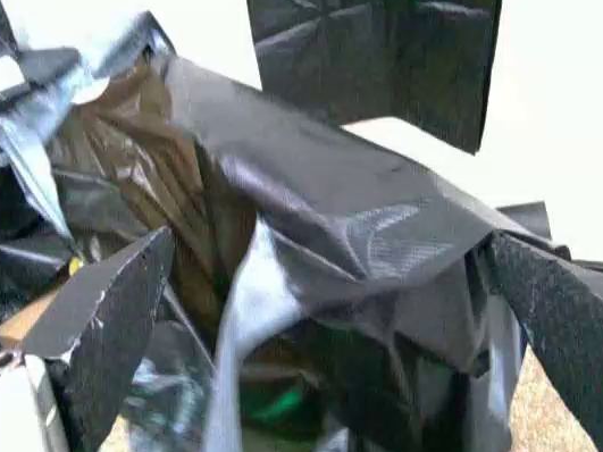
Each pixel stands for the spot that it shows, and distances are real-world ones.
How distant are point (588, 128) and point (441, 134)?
6.61 inches

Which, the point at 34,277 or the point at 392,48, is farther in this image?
the point at 34,277

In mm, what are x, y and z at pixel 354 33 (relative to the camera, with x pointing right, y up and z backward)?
(65, 179, -459)

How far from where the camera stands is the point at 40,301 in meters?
0.633

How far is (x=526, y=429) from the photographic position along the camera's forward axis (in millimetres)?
439

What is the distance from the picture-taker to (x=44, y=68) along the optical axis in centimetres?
27.2

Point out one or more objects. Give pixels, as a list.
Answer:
- bag (327,229)

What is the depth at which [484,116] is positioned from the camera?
1.346ft

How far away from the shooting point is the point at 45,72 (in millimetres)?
271

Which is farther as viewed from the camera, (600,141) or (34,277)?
(34,277)

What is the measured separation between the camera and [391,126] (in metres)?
0.517

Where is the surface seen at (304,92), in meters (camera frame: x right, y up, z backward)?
(0.003, 0.131, -0.484)

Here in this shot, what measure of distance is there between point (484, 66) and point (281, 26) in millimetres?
229

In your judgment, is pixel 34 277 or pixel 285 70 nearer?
pixel 285 70

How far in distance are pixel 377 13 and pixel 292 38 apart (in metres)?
0.104

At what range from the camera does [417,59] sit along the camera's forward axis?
0.443 metres

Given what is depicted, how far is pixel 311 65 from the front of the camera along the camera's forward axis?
471 mm

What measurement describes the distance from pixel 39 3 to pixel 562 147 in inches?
31.78
